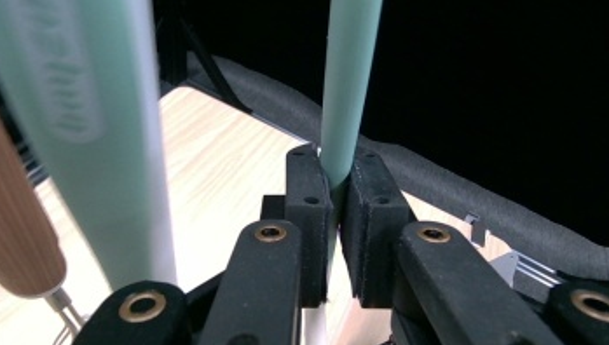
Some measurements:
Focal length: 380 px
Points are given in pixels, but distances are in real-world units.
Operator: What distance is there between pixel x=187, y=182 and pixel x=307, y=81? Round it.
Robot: 1.1 m
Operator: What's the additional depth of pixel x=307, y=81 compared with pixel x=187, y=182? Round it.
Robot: 1.0 m
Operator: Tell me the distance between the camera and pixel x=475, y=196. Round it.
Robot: 1.6 m
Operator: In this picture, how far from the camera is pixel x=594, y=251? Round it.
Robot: 1.5 m
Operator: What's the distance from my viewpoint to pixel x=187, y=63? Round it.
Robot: 1.7 m
